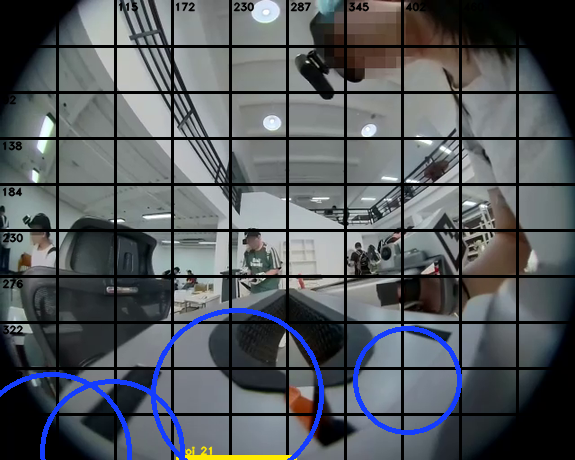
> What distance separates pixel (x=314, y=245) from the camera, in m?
Approximately 3.87 m.
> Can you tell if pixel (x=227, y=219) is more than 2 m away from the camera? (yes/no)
Yes.
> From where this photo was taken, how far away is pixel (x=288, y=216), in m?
Approximately 4.11 m.
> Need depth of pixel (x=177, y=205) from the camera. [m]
Approximately 2.81 m.
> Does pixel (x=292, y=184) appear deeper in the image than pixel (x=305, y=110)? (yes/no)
Yes.
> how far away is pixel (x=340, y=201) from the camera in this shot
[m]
Approximately 6.64 m.
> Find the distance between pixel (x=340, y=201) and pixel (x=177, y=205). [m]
Approximately 6.72 m.
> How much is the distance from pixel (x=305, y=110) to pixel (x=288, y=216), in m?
Approximately 3.36 m.
